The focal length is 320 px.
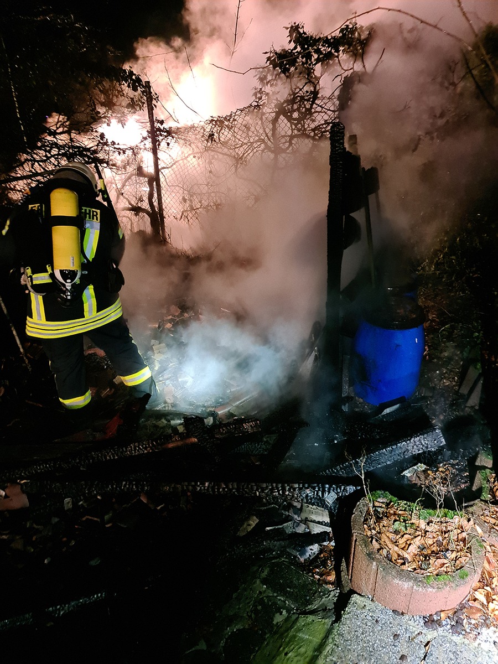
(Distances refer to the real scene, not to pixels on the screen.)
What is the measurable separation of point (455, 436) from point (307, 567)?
2.31 m

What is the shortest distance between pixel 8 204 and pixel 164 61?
477 centimetres

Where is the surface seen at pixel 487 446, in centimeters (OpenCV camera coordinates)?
(259, 124, 343)

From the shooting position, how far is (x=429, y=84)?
5273 mm

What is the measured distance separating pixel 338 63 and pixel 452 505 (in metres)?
7.62

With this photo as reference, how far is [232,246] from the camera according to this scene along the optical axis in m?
7.68

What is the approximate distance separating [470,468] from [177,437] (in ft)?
9.84

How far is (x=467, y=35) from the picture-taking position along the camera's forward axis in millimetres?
4922

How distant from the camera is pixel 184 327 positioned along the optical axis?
5.83 m

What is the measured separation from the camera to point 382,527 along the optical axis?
6.75 ft

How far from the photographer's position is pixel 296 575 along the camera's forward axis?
237cm

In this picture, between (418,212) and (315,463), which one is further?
(418,212)

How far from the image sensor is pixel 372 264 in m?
3.41

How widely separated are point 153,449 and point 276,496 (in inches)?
50.0

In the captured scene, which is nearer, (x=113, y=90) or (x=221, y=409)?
(x=221, y=409)

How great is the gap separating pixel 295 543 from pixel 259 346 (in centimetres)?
297

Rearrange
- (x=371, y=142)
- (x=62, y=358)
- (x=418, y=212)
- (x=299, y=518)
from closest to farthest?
1. (x=299, y=518)
2. (x=62, y=358)
3. (x=371, y=142)
4. (x=418, y=212)

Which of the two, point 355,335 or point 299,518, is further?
point 355,335

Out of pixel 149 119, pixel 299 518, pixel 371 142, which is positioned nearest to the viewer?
pixel 299 518

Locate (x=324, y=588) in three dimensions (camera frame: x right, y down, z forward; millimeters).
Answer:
(544, 1849, 2277)

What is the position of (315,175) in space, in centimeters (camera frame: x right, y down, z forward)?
(143, -334, 675)

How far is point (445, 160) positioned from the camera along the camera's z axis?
694cm

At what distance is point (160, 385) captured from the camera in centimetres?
457
